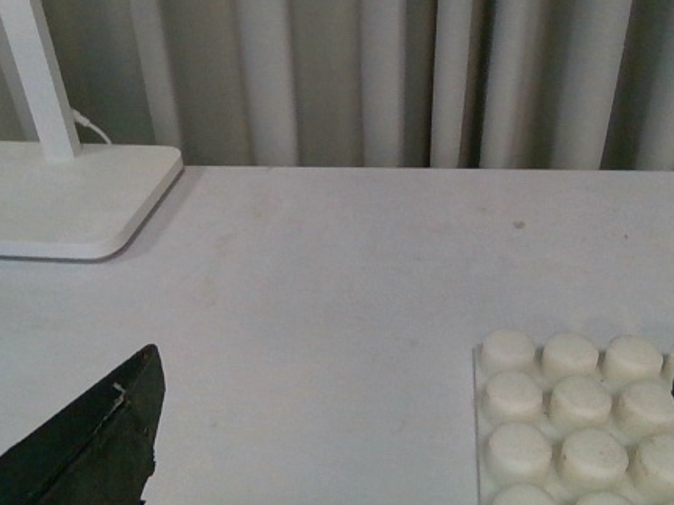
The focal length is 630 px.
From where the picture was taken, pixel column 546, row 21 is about 50cm away.
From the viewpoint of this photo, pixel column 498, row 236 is 46cm away.
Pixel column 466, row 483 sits 29cm from the camera.
